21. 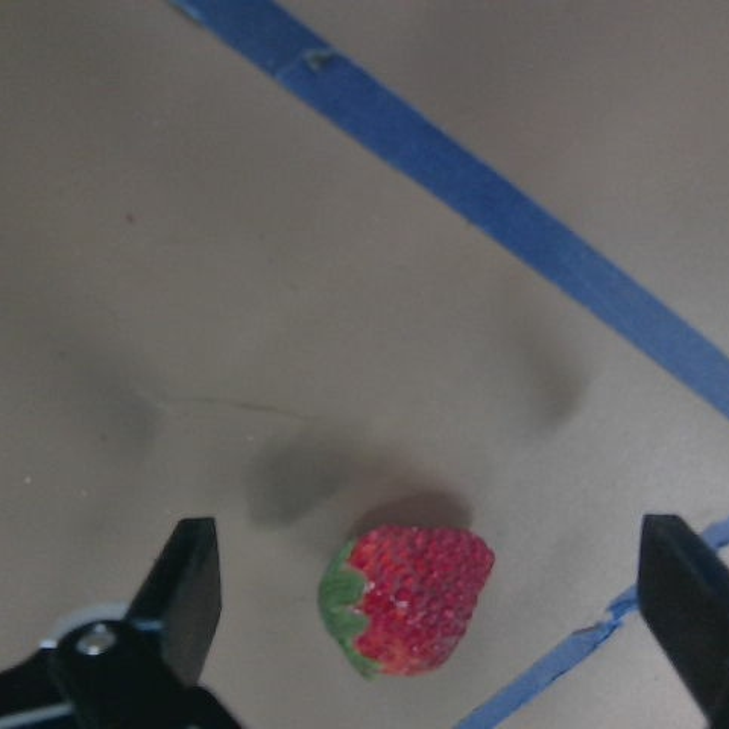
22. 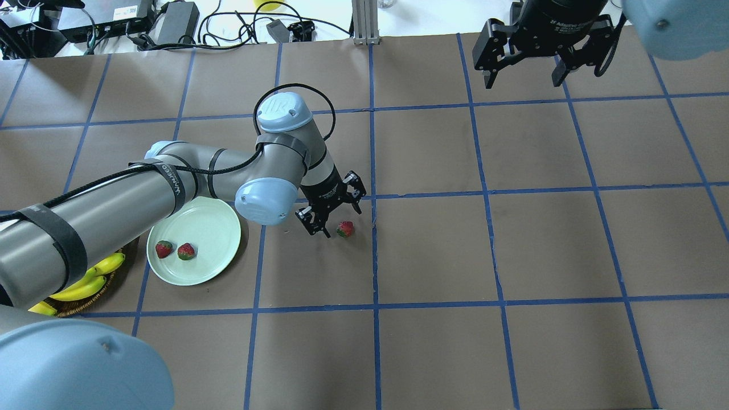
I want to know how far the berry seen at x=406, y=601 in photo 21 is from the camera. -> Relative to the camera, the berry seen at x=406, y=601 in photo 21 sits at a depth of 5.6 inches.
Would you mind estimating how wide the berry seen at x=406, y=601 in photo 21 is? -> The real-world width of the berry seen at x=406, y=601 in photo 21 is close to 1.3 inches.
